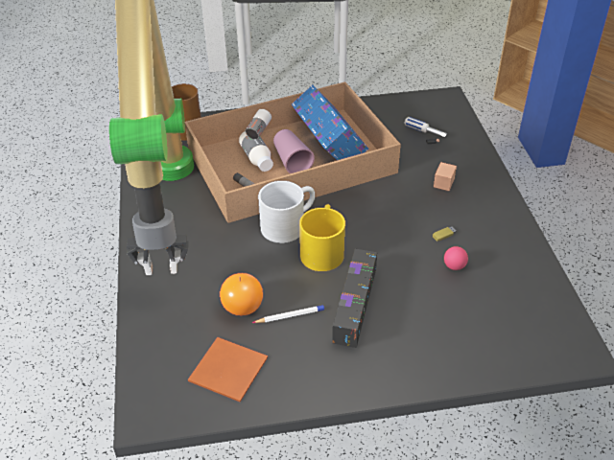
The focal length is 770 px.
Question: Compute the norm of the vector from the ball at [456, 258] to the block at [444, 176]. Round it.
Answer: 0.2 m

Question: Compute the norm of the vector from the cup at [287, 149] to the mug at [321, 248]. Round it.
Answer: 0.3 m

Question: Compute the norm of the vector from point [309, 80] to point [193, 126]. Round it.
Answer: 1.6 m

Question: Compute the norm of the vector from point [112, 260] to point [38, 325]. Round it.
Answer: 0.3 m

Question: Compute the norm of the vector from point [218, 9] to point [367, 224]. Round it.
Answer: 1.8 m

